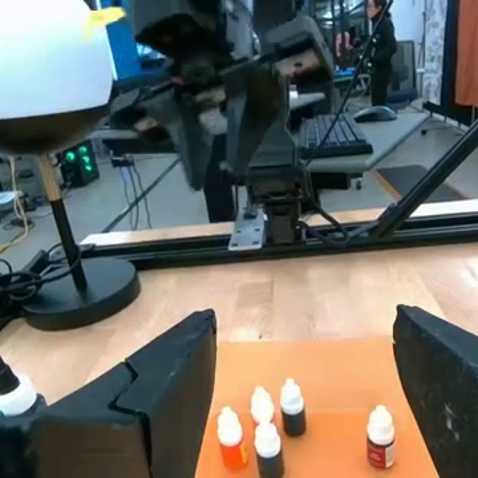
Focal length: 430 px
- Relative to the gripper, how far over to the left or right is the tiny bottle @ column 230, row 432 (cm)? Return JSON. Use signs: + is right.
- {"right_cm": -3.4}
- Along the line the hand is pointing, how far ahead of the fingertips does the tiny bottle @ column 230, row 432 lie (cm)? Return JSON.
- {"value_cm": 14.5}
